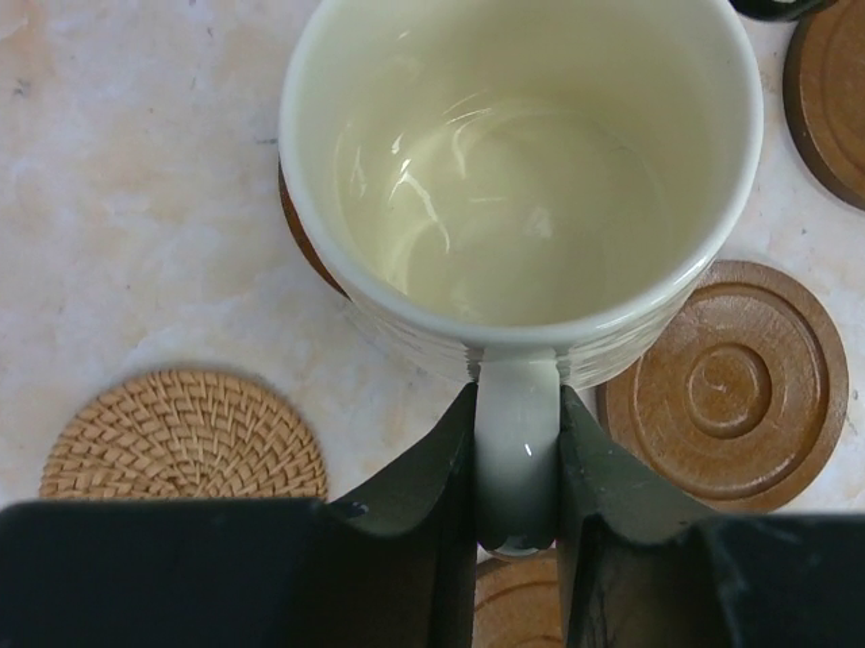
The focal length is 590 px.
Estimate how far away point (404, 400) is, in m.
0.23
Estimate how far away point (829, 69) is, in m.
0.24
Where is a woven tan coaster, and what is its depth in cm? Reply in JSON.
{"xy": [188, 432], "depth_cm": 21.5}
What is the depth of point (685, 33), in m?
0.12
